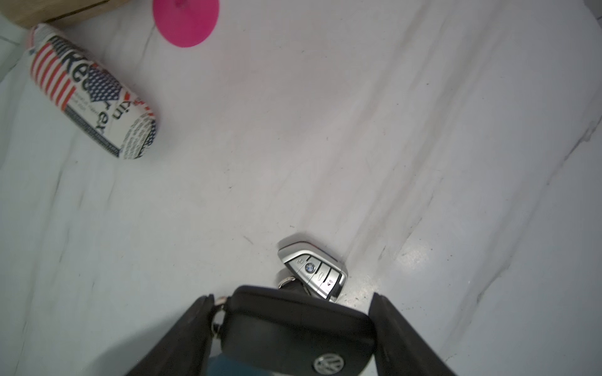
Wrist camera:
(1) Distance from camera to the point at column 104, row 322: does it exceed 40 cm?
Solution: No.
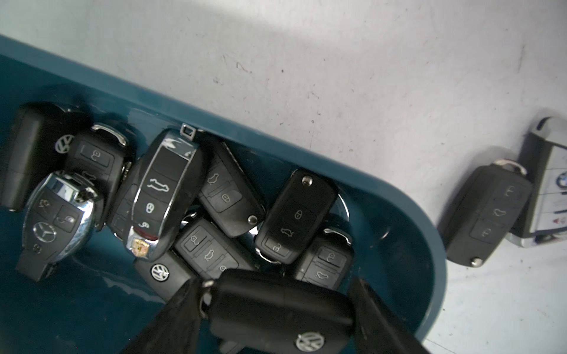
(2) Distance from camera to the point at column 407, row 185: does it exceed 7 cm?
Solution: Yes.
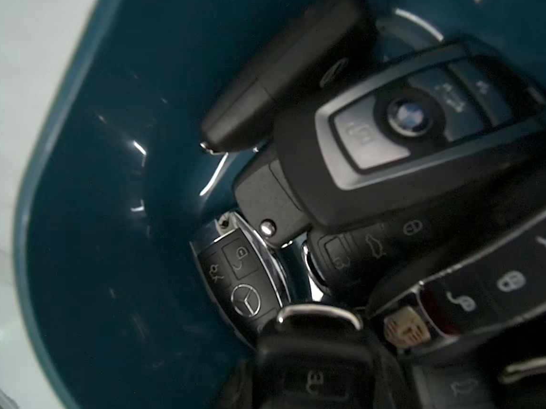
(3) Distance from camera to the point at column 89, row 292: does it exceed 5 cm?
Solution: Yes.
